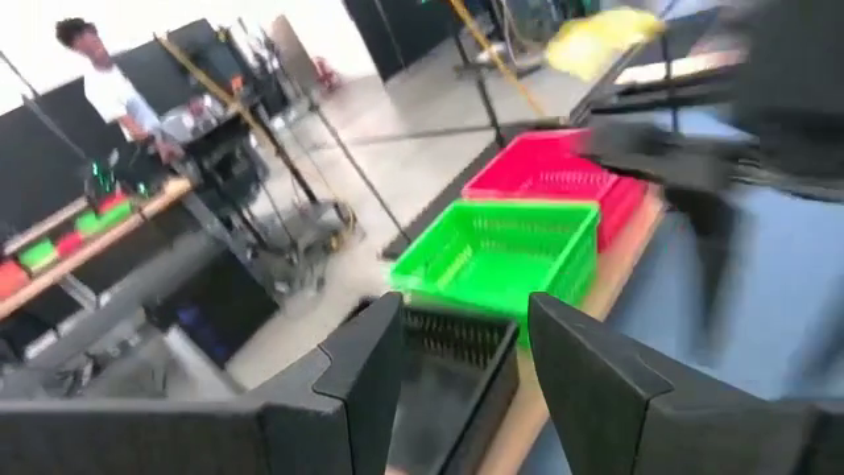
- To get my fingers lined up with the red basket seen at (537, 170), which way and how far do I move sideways? I need it in centimetres. A rough figure will do. Number only. Use signs: + is left.
= -11
- Do you know how far the fingertips are from the green basket seen at (499, 251)? I need it in centimetres. A rough figure will do. Number only.
= 34
- Advance the TCP 62 centimetres along its approach direction: would it remain short of the red basket seen at (537, 170)? Write 1 for yes and 0 for no.
= 0
